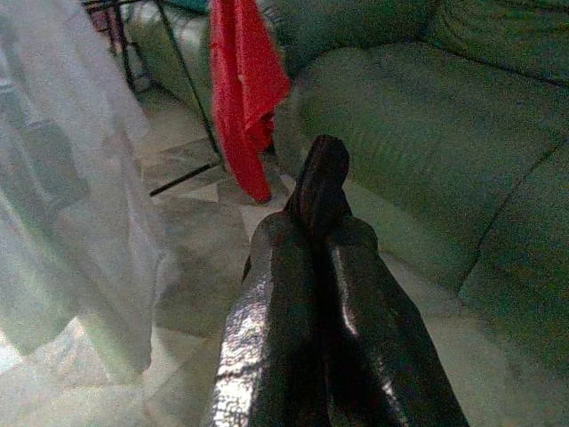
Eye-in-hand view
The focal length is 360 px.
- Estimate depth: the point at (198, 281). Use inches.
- 36 inches
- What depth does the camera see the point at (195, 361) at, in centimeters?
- 78 centimeters
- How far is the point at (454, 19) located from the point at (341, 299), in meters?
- 1.10 meters
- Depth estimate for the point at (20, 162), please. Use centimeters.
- 41 centimeters
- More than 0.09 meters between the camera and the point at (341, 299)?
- Nope
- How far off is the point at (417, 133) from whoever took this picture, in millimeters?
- 653 millimeters
